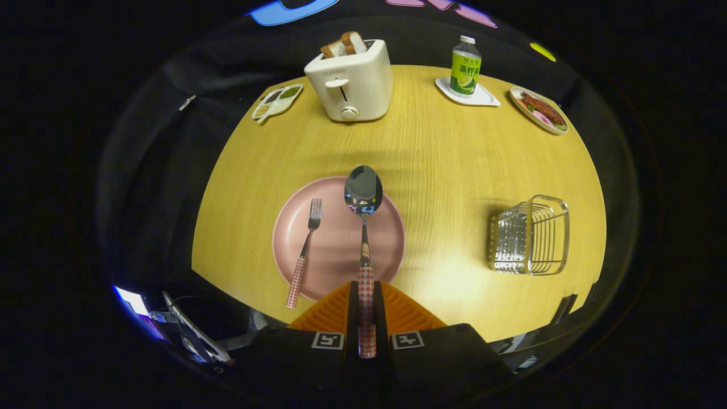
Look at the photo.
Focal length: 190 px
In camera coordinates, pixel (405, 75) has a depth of 14.8in.
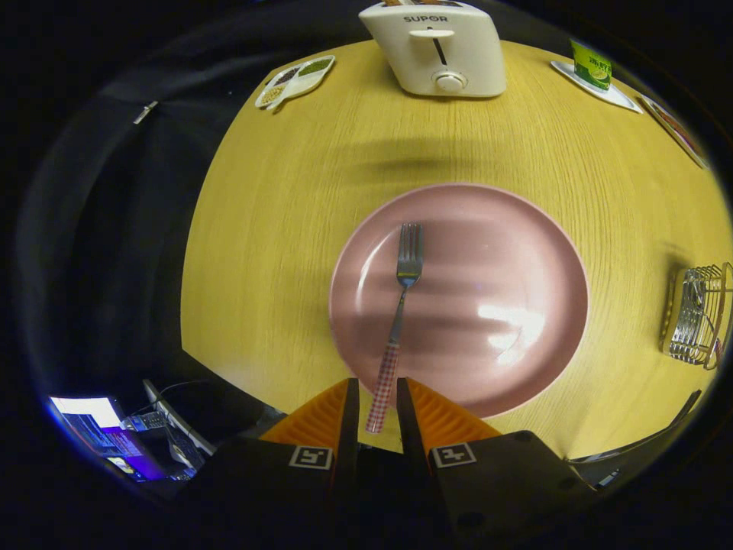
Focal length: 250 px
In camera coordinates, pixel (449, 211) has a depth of 7.6in.
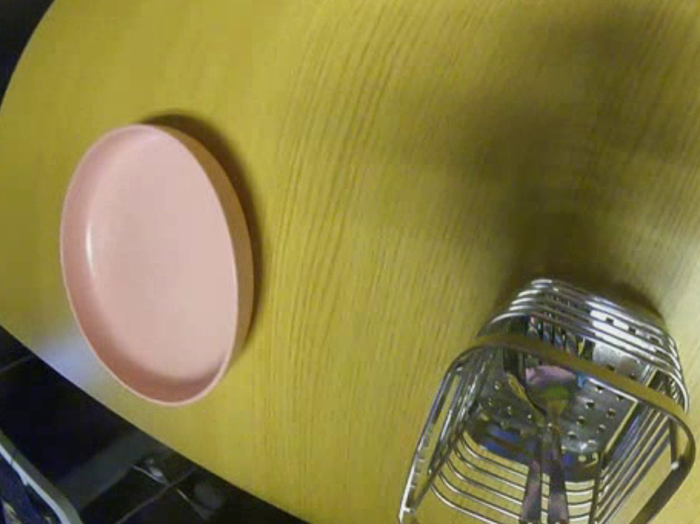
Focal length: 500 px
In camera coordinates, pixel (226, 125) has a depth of 11.5in.
